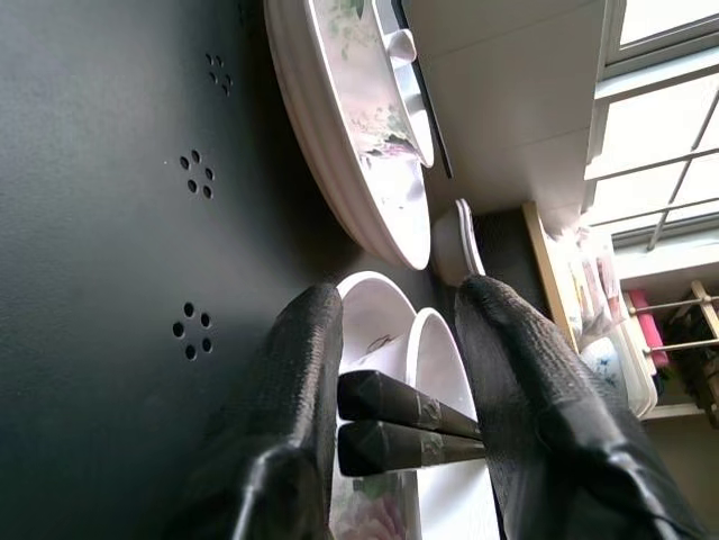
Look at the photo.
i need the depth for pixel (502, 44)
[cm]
51.9 centimetres.

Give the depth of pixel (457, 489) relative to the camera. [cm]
23.5 centimetres.

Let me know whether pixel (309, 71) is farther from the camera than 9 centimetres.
Yes.

